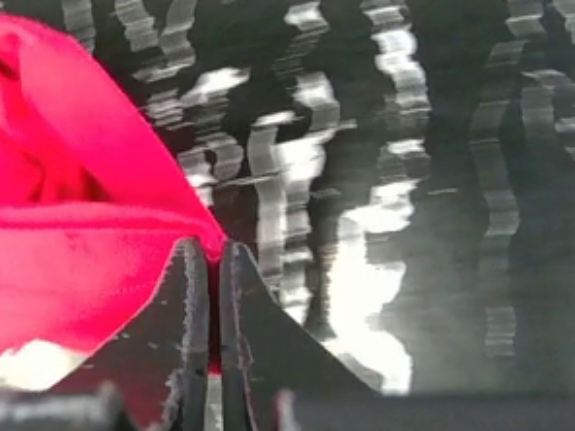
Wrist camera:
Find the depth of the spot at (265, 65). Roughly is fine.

328 millimeters

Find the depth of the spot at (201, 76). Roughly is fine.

328 millimeters

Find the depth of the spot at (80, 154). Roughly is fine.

266 millimeters

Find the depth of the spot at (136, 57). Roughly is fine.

328 millimeters

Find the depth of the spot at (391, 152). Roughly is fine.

328 millimeters

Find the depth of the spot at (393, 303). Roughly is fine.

327 millimeters

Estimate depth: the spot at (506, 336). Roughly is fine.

327 millimeters

